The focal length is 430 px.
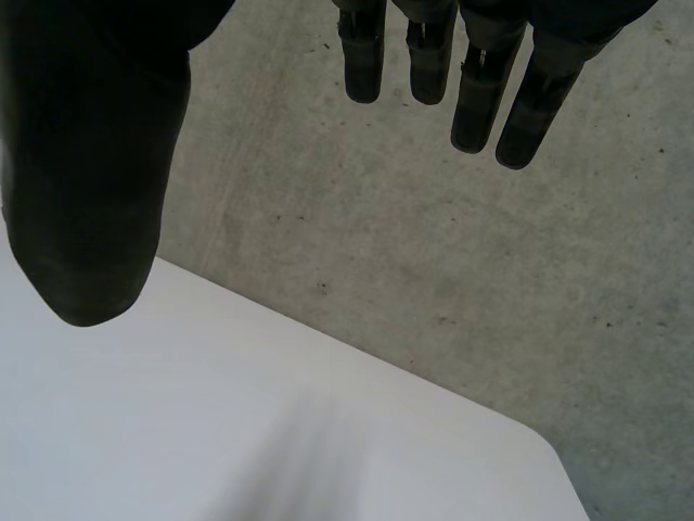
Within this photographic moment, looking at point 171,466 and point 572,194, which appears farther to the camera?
point 572,194

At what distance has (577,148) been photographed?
2.005 ft

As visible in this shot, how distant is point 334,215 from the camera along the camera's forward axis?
691mm

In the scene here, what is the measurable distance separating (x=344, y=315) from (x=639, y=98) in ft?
1.757

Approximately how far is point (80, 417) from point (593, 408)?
723 millimetres

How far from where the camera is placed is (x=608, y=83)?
0.588m

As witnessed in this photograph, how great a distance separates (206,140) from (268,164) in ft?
0.367

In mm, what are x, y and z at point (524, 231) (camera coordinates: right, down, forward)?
(275, -38, 648)

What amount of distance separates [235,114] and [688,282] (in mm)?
734

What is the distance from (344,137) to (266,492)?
0.490 meters

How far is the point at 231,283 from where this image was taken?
2.445 feet

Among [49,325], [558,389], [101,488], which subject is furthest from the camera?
[558,389]

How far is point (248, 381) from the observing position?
21.24 inches

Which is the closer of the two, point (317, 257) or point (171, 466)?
point (171, 466)

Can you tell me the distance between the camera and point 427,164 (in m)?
0.650

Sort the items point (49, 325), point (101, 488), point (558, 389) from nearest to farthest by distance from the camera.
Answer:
point (101, 488) → point (49, 325) → point (558, 389)

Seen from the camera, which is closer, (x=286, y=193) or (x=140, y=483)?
(x=140, y=483)

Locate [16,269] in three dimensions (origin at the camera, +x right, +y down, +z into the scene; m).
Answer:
(-0.426, 0.017, 0.552)

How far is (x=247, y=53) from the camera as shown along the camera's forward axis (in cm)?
65.9

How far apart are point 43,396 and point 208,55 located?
529mm

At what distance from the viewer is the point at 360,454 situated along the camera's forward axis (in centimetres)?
49.6

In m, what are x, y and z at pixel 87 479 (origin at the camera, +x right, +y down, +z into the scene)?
(-0.210, 0.182, 0.347)

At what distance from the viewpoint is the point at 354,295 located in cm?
71.4
